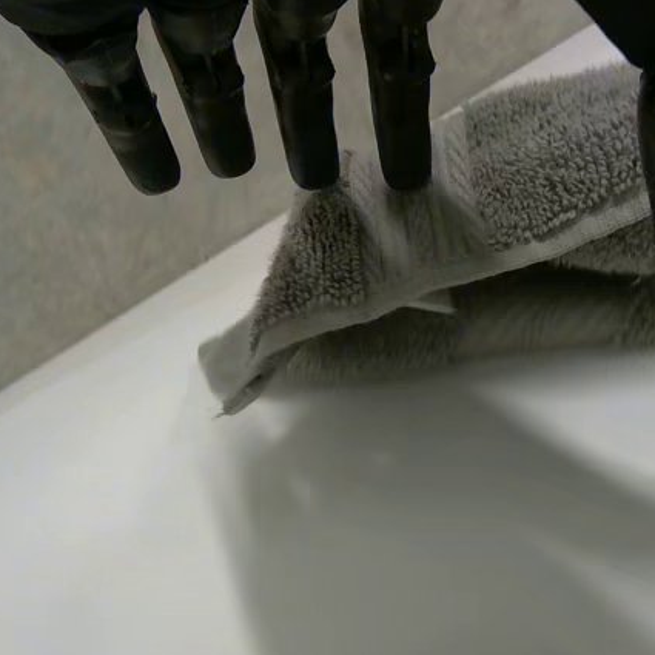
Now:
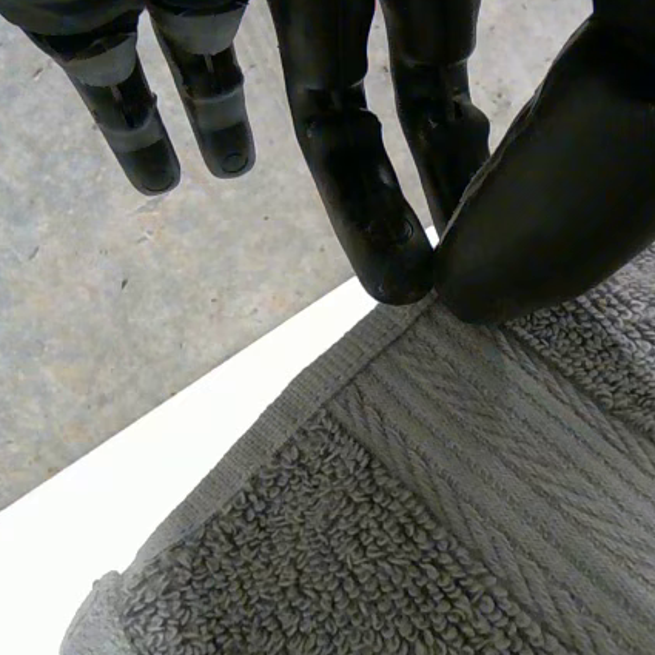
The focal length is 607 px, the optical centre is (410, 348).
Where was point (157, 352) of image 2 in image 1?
[193, 222]
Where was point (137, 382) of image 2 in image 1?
[177, 248]
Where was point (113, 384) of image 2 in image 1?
[156, 248]
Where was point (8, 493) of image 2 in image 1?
[75, 334]
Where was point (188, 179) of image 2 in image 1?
hidden
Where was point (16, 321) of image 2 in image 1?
[75, 189]
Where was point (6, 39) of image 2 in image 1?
out of view
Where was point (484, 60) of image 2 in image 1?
out of view
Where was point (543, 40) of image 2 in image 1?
out of view
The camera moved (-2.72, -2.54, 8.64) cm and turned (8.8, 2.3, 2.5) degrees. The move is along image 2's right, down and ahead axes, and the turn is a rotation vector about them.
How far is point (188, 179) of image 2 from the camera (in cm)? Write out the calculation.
Match in image 1: hidden, so can't triangulate
Depth ~ 50.4 cm
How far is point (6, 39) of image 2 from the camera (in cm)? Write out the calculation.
Match in image 1: out of view, so can't triangulate
Depth ~ 43.4 cm
